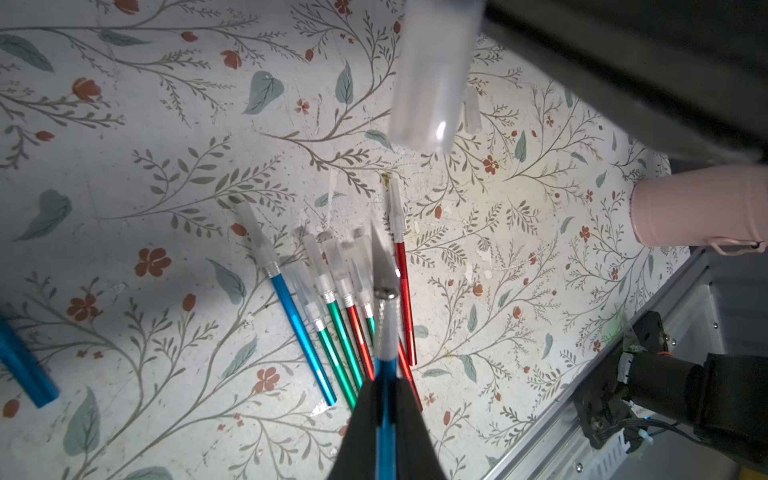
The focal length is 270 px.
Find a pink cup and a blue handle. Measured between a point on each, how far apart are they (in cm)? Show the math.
Pink cup: pixel (681, 215), depth: about 33.5 cm
Blue handle: pixel (278, 282), depth: about 17.5 cm
Offset across the image: about 44.4 cm
Depth offset = 33.5 - 17.5 = 16.0 cm
Total distance = sqrt(offset across the image^2 + depth offset^2) = sqrt(44.4^2 + 16.0^2) = 47.2 cm
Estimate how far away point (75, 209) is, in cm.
14.2
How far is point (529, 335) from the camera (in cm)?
28.0
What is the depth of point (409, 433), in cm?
6.9
